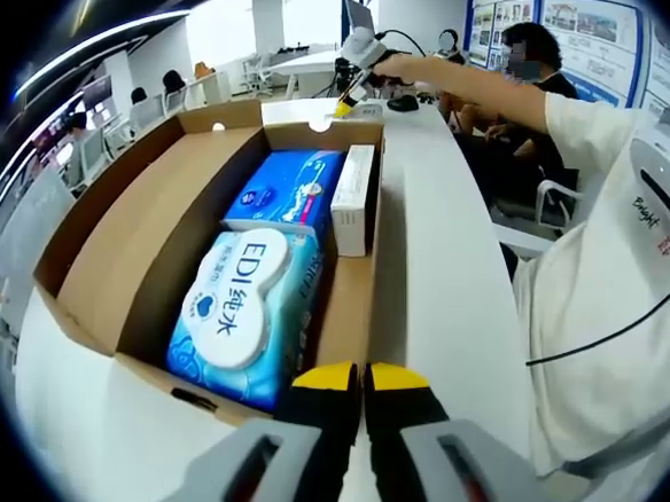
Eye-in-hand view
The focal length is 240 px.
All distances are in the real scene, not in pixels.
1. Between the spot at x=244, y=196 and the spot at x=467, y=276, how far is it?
24.0 cm
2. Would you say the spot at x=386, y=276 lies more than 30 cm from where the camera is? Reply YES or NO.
NO
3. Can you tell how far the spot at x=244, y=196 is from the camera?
22.5 cm
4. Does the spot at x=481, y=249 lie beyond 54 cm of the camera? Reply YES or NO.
NO
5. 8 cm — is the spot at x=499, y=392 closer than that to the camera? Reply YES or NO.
NO
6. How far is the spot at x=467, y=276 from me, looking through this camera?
22.2 cm
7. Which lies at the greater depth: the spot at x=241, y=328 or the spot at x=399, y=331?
the spot at x=399, y=331
